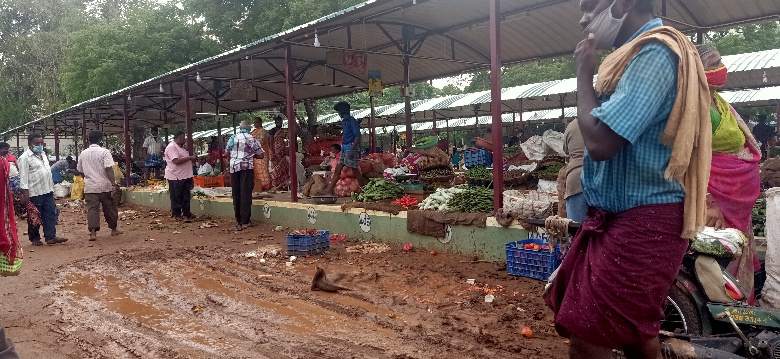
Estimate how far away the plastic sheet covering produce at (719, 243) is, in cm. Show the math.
Edges: (692, 241), (747, 244)
Real size ≈ 35.0 cm
Apparent size = sqrt((747 - 692)^2 + (244 - 241)^2) = 55 px
Focal length ≈ 500 px
Distance = focal length * real size / apparent size = 500 * 35.0 / 55 = 318.2 cm
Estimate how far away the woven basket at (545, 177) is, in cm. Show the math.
Edges: (533, 176), (557, 176)
Real size ≈ 35.0 cm
Apparent size = 557 - 533 = 24 px
Distance = focal length * real size / apparent size = 500 * 35.0 / 24 = 729.2 cm
